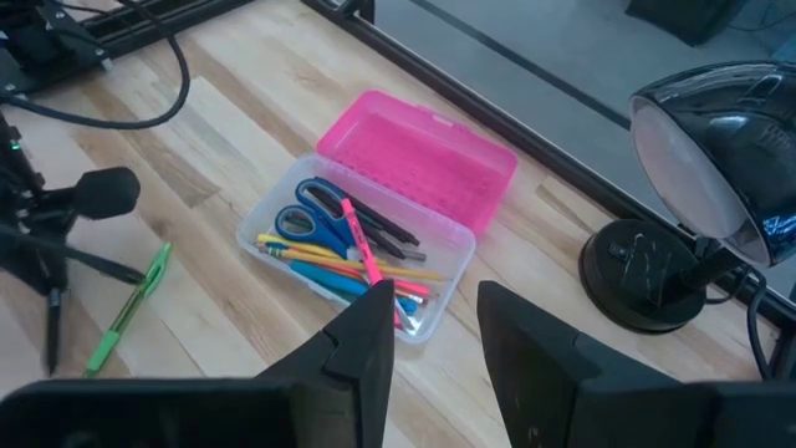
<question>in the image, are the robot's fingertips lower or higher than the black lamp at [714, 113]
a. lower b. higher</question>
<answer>a</answer>
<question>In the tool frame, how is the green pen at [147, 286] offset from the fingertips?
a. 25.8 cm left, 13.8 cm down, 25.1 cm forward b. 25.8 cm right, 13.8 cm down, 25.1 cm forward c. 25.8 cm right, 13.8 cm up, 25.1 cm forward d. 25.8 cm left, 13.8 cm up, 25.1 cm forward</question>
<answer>a</answer>
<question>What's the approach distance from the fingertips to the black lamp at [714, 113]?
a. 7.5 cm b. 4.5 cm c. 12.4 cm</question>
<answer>c</answer>
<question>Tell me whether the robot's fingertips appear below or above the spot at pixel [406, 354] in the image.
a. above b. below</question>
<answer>a</answer>
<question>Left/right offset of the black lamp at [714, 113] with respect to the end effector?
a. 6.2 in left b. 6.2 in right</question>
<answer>b</answer>
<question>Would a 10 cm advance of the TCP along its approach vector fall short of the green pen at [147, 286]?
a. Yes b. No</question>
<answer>a</answer>
